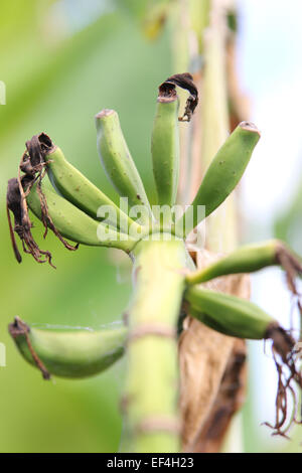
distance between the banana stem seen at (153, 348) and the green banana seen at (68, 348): 11.5 centimeters
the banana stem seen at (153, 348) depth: 66.9 centimeters
